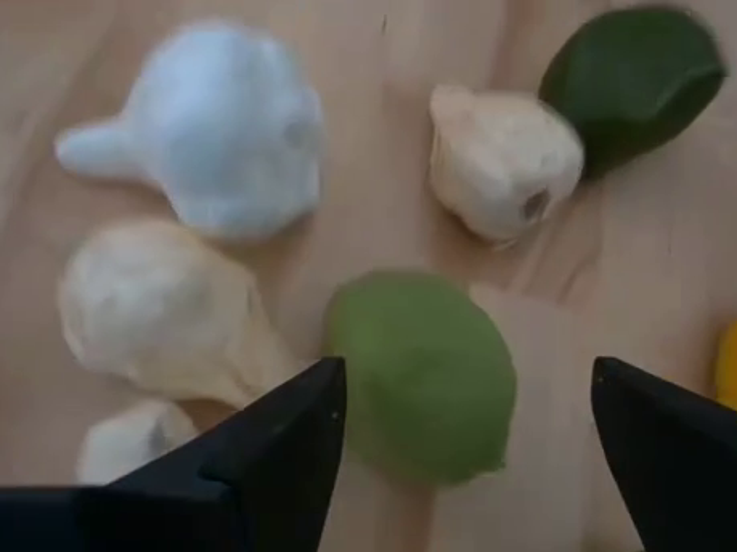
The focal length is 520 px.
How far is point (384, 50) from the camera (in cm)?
20.0
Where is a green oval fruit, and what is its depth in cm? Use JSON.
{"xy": [421, 374], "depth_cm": 12.4}
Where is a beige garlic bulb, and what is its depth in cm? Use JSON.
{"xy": [167, 313], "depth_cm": 13.3}
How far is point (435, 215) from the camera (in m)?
0.181
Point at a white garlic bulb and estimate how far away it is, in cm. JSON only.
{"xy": [223, 121], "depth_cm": 12.2}
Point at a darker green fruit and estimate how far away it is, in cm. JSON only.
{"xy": [633, 77], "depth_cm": 16.5}
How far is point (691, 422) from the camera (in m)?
0.075
